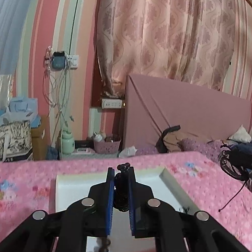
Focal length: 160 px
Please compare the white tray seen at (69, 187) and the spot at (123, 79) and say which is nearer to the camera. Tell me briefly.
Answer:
It's the white tray seen at (69, 187).
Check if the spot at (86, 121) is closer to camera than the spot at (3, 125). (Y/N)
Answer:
N
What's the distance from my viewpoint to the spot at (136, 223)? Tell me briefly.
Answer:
Looks like 2.6 in.
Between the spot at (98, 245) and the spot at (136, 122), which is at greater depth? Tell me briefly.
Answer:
It would be the spot at (136, 122).
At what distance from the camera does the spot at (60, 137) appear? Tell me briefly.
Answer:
It's about 41.2 in away.
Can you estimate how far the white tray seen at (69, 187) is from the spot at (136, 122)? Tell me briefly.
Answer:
I'd say 31.1 in.
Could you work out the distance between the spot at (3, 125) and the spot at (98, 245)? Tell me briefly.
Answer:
About 25.6 in.
